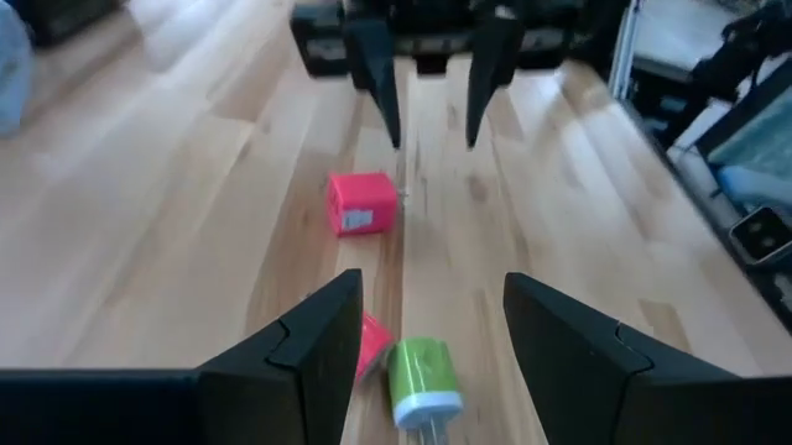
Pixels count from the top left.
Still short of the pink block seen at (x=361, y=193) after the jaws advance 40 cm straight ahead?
no
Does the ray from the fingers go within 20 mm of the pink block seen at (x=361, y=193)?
no
